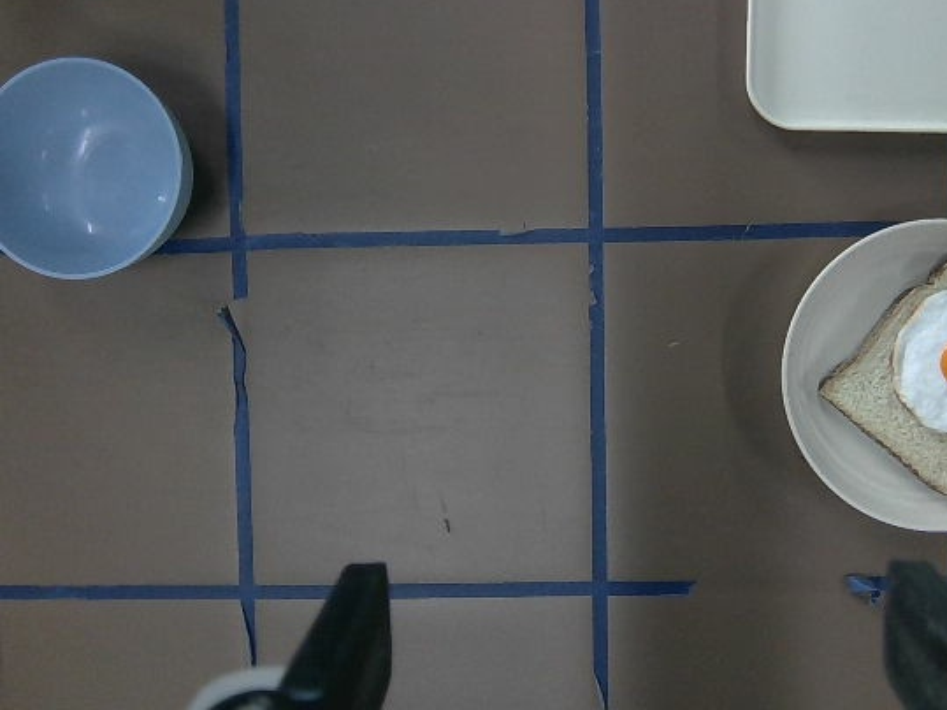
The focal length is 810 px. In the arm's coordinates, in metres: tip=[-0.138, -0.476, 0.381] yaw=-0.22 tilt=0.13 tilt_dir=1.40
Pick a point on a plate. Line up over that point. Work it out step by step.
Plate: at (826, 431)
Where the gripper would land: (595, 387)
Gap right in the image ~ 0.150 m
Gap up in the image ~ -0.030 m
Image right, in the arm's axes = (cos(yaw), sin(yaw)) = (cos(-0.22), sin(-0.22)) = (0.976, -0.218)
Image up, in the arm's axes = (-sin(yaw), cos(yaw)) = (0.218, 0.976)
Move = gap right * image right + gap up * image up = 0.150 * (0.976, -0.218) + (-0.030) * (0.218, 0.976) = (0.140, -0.062) m
Goal = tip + move = (-0.138, -0.476) + (0.140, -0.062) = (0.002, -0.538) m
Distance to move = sqrt(0.140**2 + (-0.062)**2) = 0.153 m
Lined up to begin with (within 0.02 m)? 0.153 >= 0.02, so no
